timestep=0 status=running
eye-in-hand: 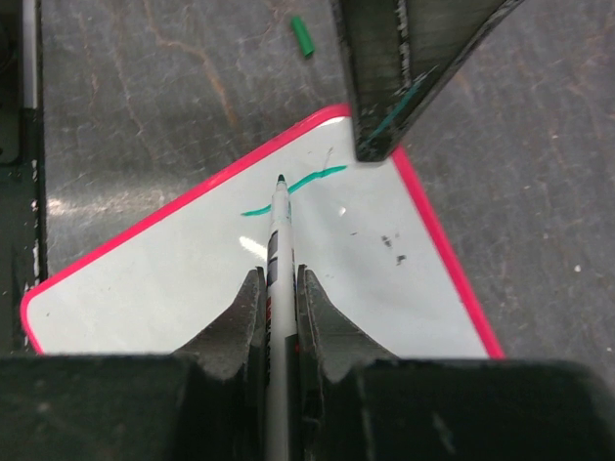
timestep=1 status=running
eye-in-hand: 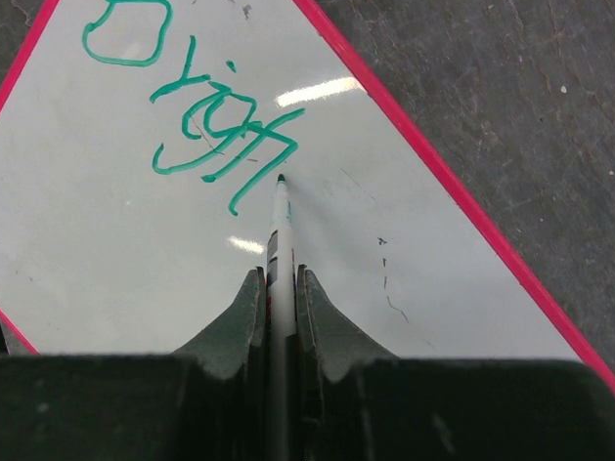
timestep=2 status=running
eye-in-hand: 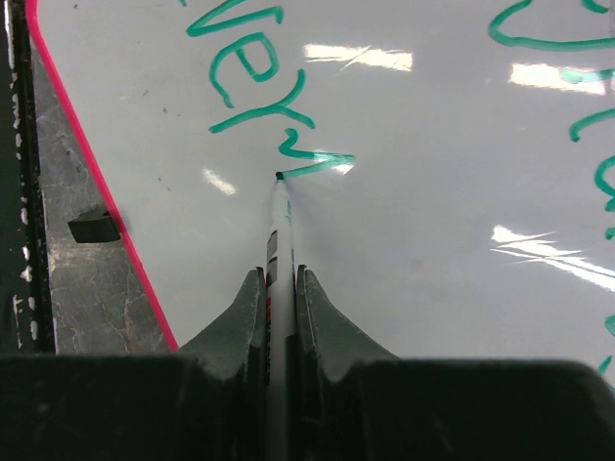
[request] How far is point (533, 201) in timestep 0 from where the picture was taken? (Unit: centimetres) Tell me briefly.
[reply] 49.4 cm.
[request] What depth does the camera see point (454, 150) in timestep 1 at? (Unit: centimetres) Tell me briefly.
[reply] Depth: 40.4 cm.
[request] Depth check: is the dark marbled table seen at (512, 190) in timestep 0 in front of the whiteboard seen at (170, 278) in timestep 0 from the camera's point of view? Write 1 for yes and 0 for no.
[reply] 0
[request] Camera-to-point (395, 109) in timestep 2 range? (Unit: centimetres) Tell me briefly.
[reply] Roughly 16.2 cm from the viewpoint.
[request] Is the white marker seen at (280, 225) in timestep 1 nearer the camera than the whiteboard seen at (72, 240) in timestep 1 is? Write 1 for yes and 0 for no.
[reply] 1
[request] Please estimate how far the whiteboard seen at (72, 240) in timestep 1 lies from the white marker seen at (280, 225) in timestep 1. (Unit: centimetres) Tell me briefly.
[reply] Roughly 15.7 cm in a straight line.
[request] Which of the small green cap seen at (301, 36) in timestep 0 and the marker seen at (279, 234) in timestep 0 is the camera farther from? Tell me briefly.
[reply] That's the small green cap.
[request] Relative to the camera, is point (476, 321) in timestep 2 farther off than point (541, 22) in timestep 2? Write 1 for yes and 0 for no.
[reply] 1
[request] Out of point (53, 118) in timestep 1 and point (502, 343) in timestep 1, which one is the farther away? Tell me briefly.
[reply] Point (53, 118) in timestep 1 is the farther one.
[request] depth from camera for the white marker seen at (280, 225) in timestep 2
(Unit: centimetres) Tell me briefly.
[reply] Looks like 15.8 cm.
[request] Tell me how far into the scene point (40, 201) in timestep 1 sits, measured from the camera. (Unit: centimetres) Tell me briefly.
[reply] 24.0 cm or so.
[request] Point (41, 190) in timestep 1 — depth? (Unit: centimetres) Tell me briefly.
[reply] 23.7 cm or so.
